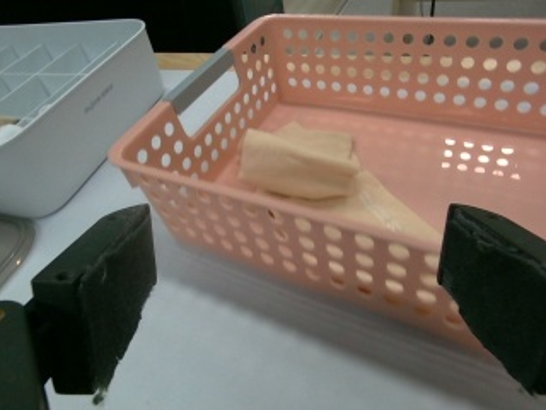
Operator: Which is farther out, point (x=319, y=294) or point (x=209, y=125)?
Robot: point (x=209, y=125)
Operator: Which is farther out, point (x=365, y=190) or point (x=104, y=187)?
Robot: point (x=104, y=187)
Operator: Which is farther out, point (x=99, y=335) or point (x=282, y=304)?
Robot: point (x=282, y=304)
Operator: Let me know the depth of point (x=265, y=363).
Robot: 205 millimeters
